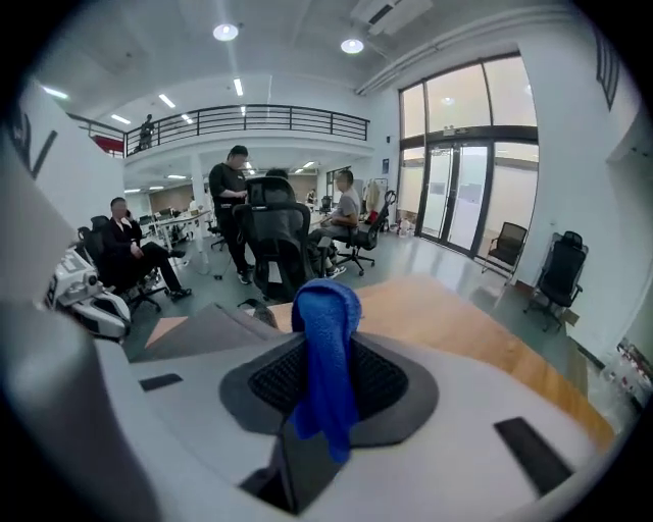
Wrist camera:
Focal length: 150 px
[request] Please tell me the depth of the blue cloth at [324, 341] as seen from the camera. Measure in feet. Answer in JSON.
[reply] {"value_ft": 0.3}
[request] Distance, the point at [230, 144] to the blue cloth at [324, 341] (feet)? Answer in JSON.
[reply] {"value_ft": 17.2}
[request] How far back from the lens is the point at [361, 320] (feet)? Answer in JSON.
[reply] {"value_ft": 1.3}
